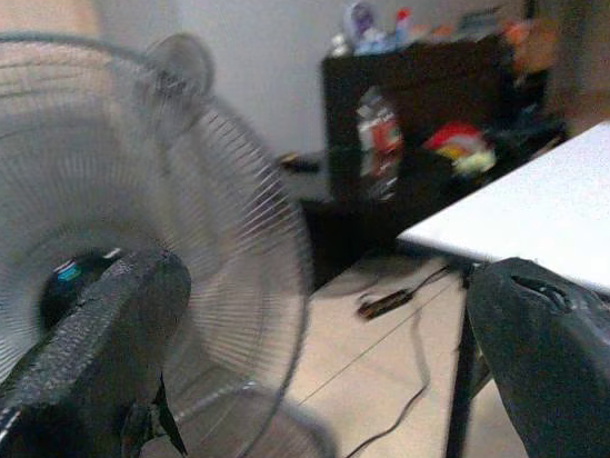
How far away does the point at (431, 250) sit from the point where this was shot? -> Roughly 20 in.
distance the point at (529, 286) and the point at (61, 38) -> Roughly 13 in.
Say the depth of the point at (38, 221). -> Roughly 12 in.
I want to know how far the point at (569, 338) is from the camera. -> Roughly 3 in.
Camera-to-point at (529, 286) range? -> Roughly 3 in.
